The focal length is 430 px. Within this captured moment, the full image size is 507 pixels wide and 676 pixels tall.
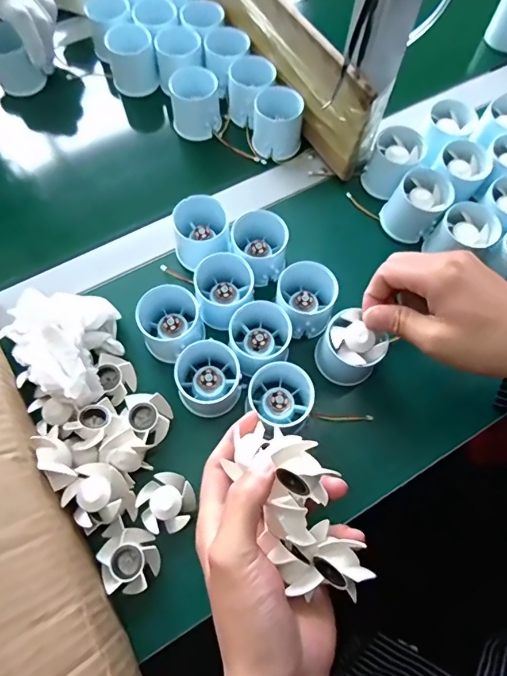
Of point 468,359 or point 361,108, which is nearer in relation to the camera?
point 468,359

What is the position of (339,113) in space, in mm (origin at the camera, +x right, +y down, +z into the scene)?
(84, -220, 422)

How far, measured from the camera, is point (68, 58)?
62.7cm

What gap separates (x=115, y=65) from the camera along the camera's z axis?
1.647ft

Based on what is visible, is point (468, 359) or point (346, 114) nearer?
point (468, 359)

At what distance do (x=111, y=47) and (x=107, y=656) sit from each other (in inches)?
22.57

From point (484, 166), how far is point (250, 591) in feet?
1.437

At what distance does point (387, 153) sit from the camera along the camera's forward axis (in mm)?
447

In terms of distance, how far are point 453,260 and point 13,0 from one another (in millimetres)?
525

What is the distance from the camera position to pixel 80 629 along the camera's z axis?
10.23 inches

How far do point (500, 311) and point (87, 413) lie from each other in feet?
1.029

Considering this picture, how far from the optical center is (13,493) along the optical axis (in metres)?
0.277

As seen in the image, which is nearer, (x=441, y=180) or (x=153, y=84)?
(x=441, y=180)

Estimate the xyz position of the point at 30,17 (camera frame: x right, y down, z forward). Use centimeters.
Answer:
(-24.3, -35.0, 47.0)

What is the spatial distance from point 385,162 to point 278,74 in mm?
161

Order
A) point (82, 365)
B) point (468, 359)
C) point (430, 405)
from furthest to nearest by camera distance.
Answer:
point (430, 405) > point (82, 365) > point (468, 359)

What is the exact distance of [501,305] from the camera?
0.287m

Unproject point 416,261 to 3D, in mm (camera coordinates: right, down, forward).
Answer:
(116, -54, 308)

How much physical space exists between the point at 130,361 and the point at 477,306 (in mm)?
282

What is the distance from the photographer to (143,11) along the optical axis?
1.673 ft

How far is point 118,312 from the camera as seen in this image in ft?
1.274

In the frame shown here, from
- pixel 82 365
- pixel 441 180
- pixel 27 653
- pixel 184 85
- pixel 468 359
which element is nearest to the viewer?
pixel 27 653

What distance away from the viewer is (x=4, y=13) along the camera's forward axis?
46.2 cm
